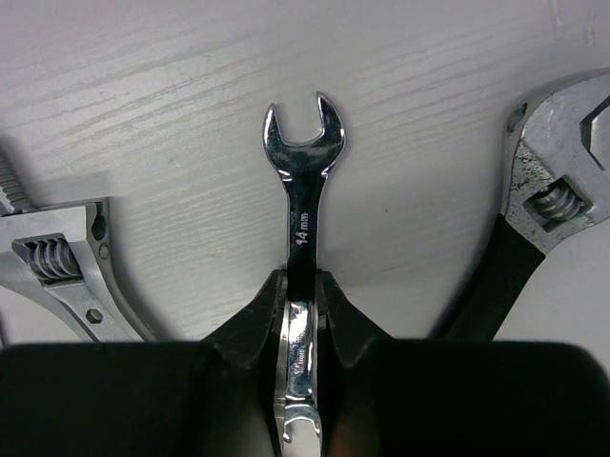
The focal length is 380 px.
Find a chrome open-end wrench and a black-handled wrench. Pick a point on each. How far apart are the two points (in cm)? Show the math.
Chrome open-end wrench: at (303, 164), depth ≈ 13.1 cm
Black-handled wrench: at (556, 197), depth ≈ 12.9 cm
Offset in the image plane ≈ 8.8 cm
Depth offset = 13.1 - 12.9 = 0.2 cm
Straight-line distance = √(offset in the image plane² + depth offset²) = √(8.8² + 0.2²) = 8.8 cm
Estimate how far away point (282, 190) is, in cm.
13.8
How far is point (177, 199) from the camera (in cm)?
14.0
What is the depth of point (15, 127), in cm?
13.4
